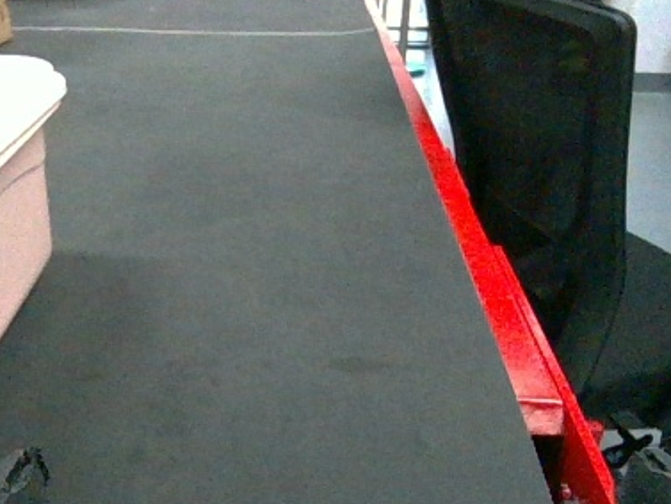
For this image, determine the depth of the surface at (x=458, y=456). 41.3cm
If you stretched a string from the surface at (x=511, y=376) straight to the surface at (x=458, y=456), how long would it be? 9.8cm
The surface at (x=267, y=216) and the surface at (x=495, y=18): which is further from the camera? the surface at (x=495, y=18)
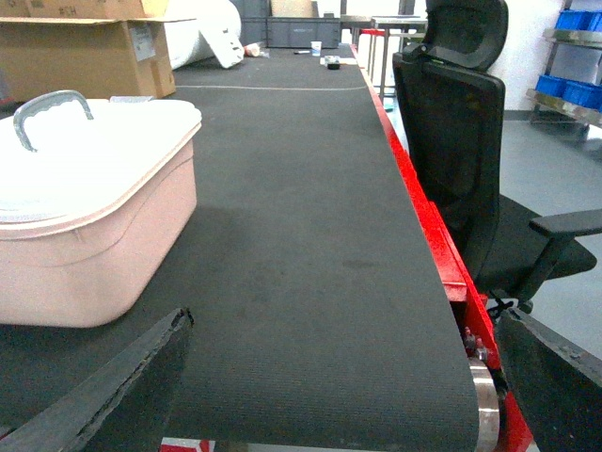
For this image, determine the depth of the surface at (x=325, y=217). 59.5cm
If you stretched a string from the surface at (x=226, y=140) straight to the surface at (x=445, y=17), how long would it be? 63.5cm
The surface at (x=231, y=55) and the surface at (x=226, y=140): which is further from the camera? the surface at (x=231, y=55)
